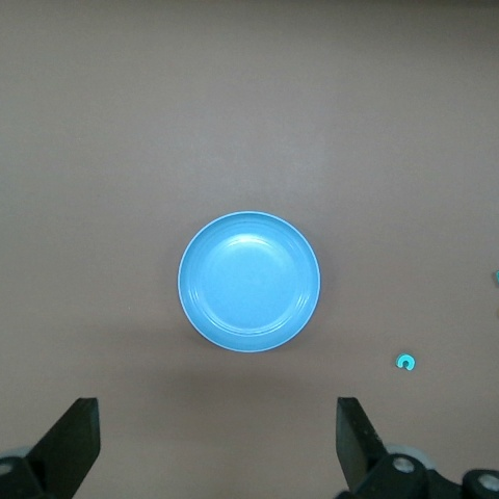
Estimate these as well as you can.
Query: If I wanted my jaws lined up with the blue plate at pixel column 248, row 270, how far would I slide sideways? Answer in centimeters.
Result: right by 1.6 cm
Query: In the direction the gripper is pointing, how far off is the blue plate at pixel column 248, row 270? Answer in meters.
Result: ~0.418 m
